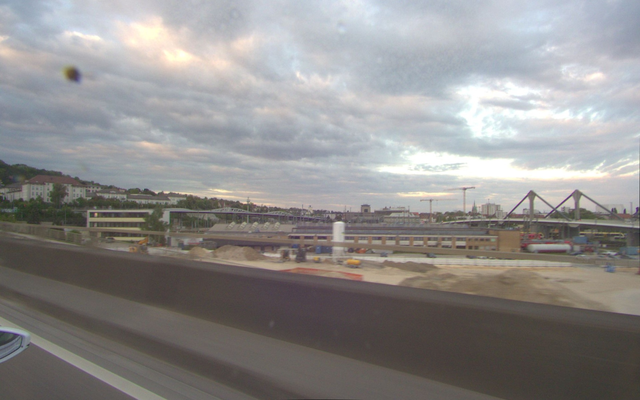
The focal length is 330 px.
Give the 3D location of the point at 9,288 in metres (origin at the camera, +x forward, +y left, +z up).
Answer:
(5.65, 5.38, -1.36)

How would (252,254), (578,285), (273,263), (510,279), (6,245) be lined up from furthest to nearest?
1. (252,254)
2. (273,263)
3. (578,285)
4. (510,279)
5. (6,245)

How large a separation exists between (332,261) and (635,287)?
54.3 meters

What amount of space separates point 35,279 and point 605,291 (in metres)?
67.1

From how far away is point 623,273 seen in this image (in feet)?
251

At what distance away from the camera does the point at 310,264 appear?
71.6 meters

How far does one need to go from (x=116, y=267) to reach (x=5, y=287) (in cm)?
243

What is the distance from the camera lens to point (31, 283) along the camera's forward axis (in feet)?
19.1

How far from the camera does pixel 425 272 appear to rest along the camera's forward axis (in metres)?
73.1

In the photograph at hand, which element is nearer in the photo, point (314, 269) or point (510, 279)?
point (510, 279)

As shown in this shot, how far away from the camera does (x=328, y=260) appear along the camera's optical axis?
76452 mm

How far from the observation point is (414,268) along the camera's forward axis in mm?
73598

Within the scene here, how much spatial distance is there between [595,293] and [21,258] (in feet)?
210

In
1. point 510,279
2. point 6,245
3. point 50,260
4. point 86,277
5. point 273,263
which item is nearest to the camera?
point 86,277

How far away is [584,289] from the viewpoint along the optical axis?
51049 mm

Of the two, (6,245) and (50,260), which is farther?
(6,245)

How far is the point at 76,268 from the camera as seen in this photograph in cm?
586

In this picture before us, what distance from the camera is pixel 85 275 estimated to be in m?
5.63

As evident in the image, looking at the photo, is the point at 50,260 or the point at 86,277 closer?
the point at 86,277

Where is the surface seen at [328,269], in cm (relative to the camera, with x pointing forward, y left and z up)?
(6479, -152, -1205)

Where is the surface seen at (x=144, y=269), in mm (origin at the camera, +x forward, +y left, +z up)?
(4758, 2562, -881)

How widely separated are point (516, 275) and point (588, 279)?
4167 centimetres

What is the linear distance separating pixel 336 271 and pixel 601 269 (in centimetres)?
7028
